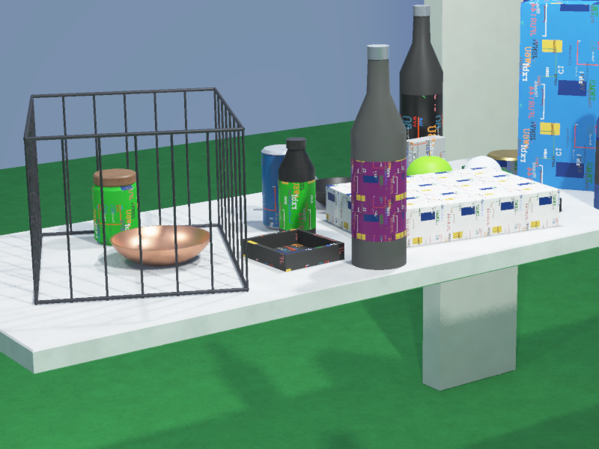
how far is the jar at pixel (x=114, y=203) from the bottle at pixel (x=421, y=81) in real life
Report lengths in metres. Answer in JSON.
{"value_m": 0.65}
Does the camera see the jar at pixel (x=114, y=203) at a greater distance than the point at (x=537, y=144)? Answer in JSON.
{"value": false}
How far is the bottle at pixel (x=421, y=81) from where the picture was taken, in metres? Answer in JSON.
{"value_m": 2.43}
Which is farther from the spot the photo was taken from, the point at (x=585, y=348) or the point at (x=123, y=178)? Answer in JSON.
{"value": "point at (x=585, y=348)"}
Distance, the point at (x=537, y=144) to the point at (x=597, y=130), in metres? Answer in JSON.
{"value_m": 0.18}
